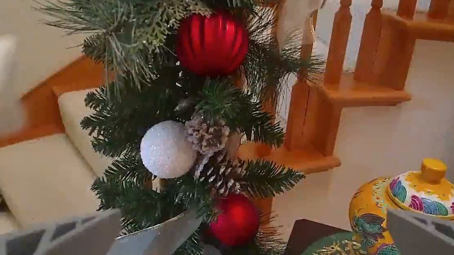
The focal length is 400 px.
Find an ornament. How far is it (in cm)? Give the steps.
Pixel: (169, 155)
Edges: (155, 124), (177, 176)
Apparent size = √((177 - 155)² + (176 - 124)²) = 56 px
Real size ≈ 6.7 cm
Distance = focal length · real size / apparent size = 400 · 6.7 / 56 = 47.9 cm
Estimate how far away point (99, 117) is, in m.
0.52
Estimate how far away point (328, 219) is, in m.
1.19
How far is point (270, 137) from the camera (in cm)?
54.0
